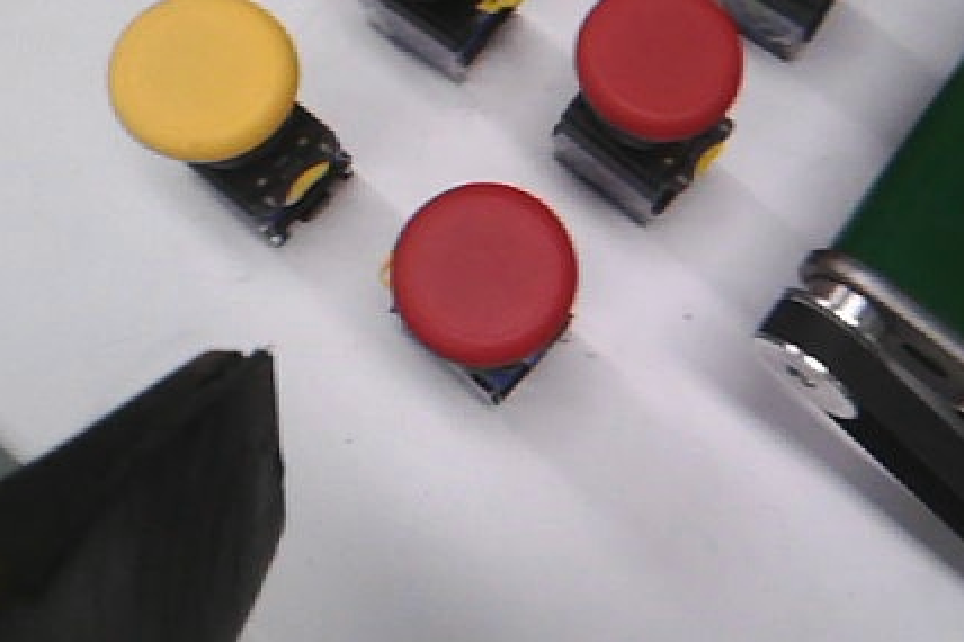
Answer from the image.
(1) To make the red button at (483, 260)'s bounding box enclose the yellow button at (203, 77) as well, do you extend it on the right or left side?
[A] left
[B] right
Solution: [A]
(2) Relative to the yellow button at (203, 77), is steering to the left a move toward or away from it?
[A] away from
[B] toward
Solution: [B]
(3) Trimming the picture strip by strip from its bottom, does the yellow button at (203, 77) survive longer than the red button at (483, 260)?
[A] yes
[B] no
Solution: [A]
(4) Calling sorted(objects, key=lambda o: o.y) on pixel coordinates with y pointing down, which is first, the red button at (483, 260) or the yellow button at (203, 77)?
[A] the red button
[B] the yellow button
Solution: [B]
